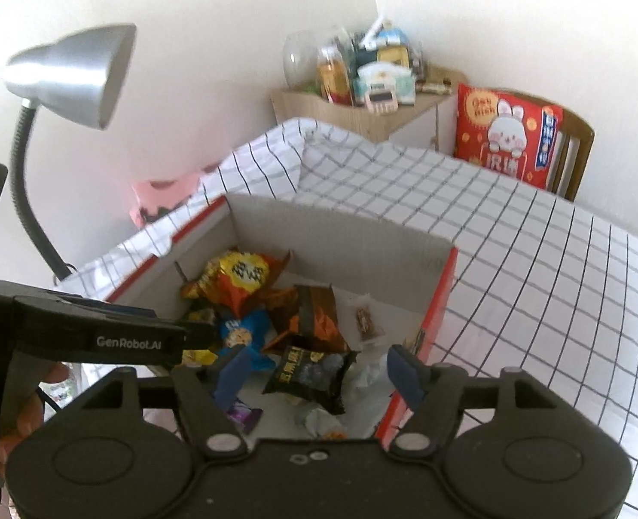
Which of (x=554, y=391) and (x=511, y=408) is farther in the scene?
(x=554, y=391)

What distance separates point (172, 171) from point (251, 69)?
0.324 metres

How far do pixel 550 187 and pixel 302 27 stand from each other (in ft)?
3.059

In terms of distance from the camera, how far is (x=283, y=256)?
38.9cm

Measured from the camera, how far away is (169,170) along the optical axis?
65.3 cm

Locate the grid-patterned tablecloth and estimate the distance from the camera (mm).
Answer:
[541,258], 353 mm

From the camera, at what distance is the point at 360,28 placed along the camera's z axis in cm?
88.8

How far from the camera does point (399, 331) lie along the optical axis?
318mm

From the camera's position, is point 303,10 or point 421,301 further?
point 303,10

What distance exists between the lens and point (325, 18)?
30.52 inches

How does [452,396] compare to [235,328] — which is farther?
[235,328]

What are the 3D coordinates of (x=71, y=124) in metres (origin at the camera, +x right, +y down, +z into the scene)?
(-0.479, -0.271, 0.441)

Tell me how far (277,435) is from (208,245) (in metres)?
0.227

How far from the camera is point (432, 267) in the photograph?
11.00 inches

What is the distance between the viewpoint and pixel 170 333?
0.136m

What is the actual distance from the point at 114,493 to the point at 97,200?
0.689 metres

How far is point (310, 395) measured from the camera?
22.8cm

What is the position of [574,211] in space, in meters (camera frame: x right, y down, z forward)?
(0.425, -0.087, 0.404)

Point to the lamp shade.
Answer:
[69, 75]
